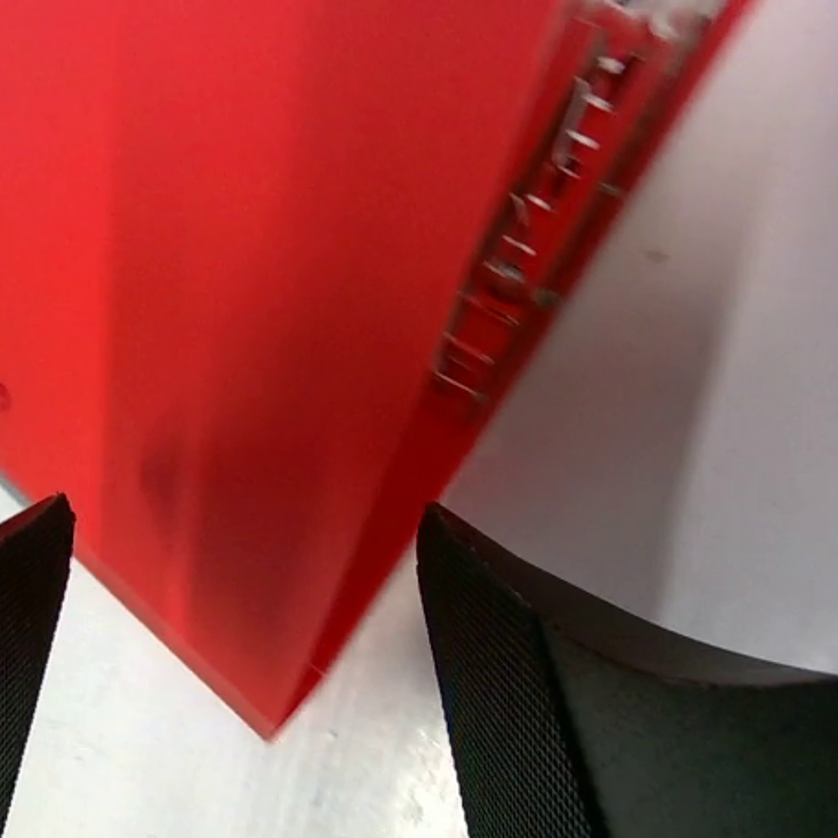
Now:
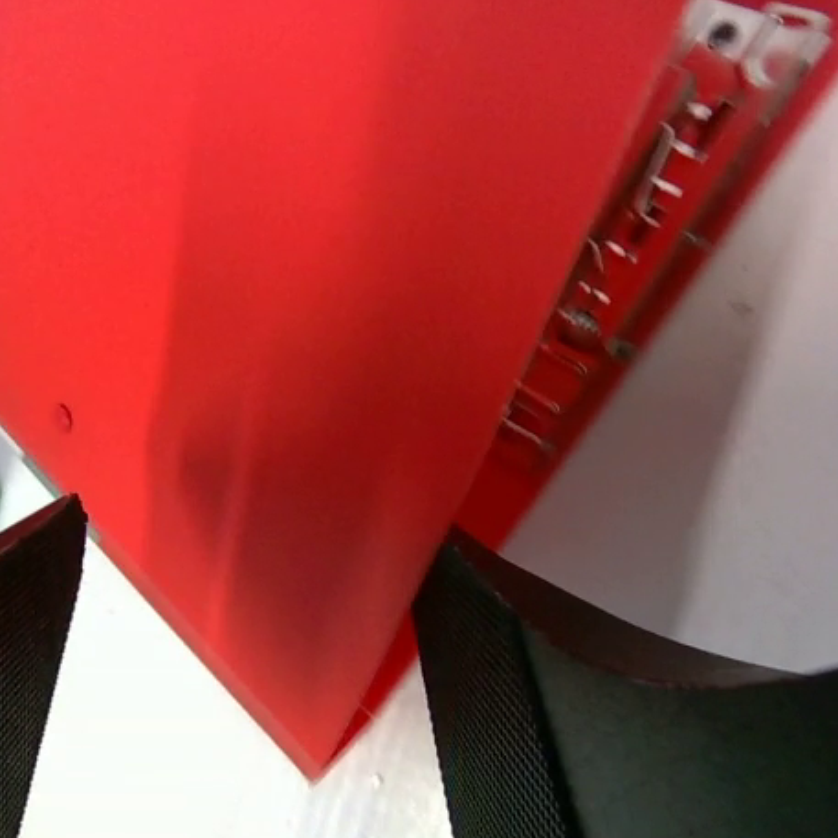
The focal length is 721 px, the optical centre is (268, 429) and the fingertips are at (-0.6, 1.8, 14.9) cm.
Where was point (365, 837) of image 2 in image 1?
[322, 792]
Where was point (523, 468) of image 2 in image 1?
[459, 418]
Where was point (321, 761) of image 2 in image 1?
[276, 722]
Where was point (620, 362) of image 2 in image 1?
[547, 310]
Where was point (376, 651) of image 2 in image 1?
[325, 606]
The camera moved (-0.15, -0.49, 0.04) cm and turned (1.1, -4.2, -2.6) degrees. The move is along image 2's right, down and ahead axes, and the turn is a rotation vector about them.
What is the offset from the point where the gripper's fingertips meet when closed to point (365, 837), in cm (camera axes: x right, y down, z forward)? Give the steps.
In image 1: (322, 792)
Lens distortion: small
With the camera's turn undone = (322, 792) rotated by (-1.1, 4.2, 2.6) degrees = (359, 816)
Parallax in y = 816 - 837 = -21 px
Pixels from centre = 816 - 429 = 387 px
Depth = (focal length * move down - pixels from centre * move ahead) / parallax = (721 * (-0.49) - 387 * 0.04) / (-21) = (-353.29 - 15.48) / (-21) = -368.77 / (-21) = 17.6 cm
Right of the camera = (x - centre x) * depth / focal length = (365 - 268) * 17.6 / 721 = 2.4 cm
Down from the camera = (y - centre y) * depth / focal length = (837 - 429) * 17.6 / 721 = 10.0 cm
Offset = (right, down, depth) - fingertips = (2.4, 10.0, 17.6) - (-0.6, 1.8, 14.9) = (3.0, 8.2, 2.7) cm
If I closed now, would that point be between the fingertips? no
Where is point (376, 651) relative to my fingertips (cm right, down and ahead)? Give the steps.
In image 1: (325, 606)
Lens distortion: small
With the camera's turn undone = (325, 606) rotated by (-1.1, 4.2, 2.6) degrees = (370, 626)
Parallax in y = 626 - 651 = -25 px
Pixels from centre = 626 - 429 = 197 px
Depth = (focal length * move down - pixels from centre * move ahead) / parallax = (721 * (-0.49) - 197 * 0.04) / (-25) = (-353.29 - 7.88) / (-25) = -361.17 / (-25) = 14.4 cm
Right of the camera = (x - centre x) * depth / focal length = (376 - 268) * 14.4 / 721 = 2.2 cm
Down from the camera = (y - centre y) * depth / focal length = (651 - 429) * 14.4 / 721 = 4.4 cm
Offset = (right, down, depth) - fingertips = (2.2, 4.4, 14.4) - (-0.6, 1.8, 14.9) = (2.8, 2.6, -0.5) cm
If I closed now, would that point be between the fingertips? maybe
